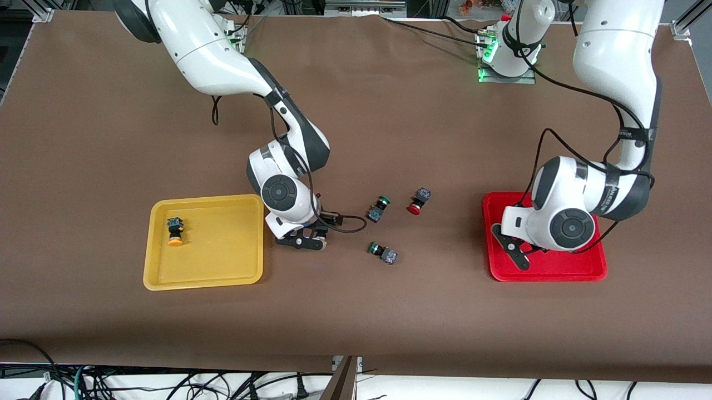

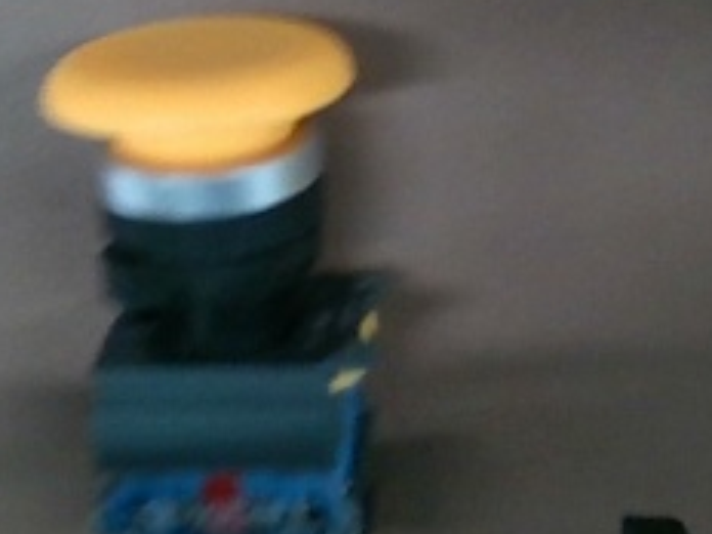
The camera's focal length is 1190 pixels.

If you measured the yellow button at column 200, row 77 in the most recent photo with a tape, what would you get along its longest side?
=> 1.6 inches
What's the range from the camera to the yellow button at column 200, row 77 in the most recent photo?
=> 5.9 inches
